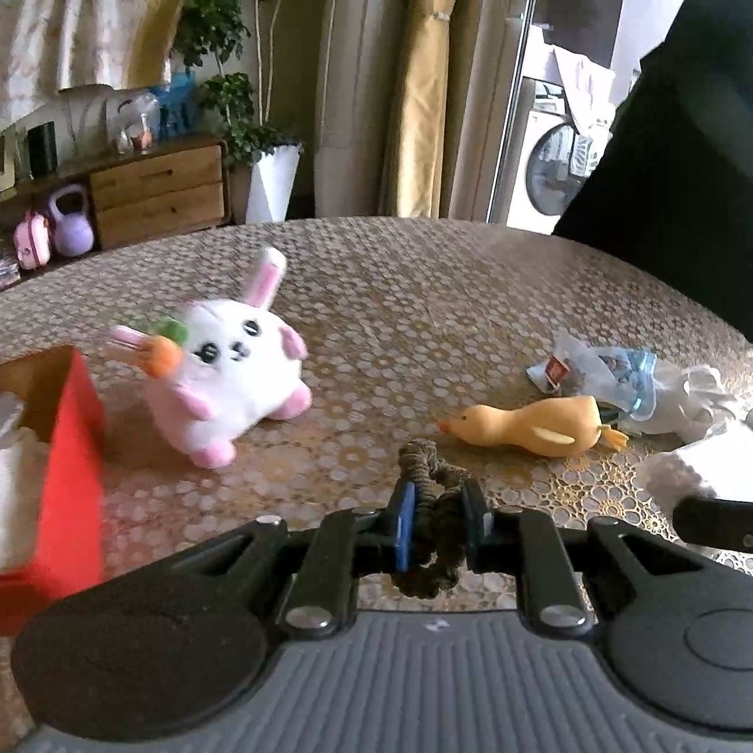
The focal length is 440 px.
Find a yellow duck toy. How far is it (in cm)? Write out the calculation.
Position in the image: (554, 427)
Edge pixels: (530, 404), (535, 453)
Size in pixels = sqrt((535 - 530)**2 + (453 - 404)**2) = 49 px
Physical size ~ 3.3 cm
Distance from the camera = focal length * physical size / size in pixels = 440 * 3.3 / 49 = 29.6 cm
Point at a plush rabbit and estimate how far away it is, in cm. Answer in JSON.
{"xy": [229, 372], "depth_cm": 22.7}
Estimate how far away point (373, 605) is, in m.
0.199
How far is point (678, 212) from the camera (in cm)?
64.5
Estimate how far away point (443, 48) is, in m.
1.209
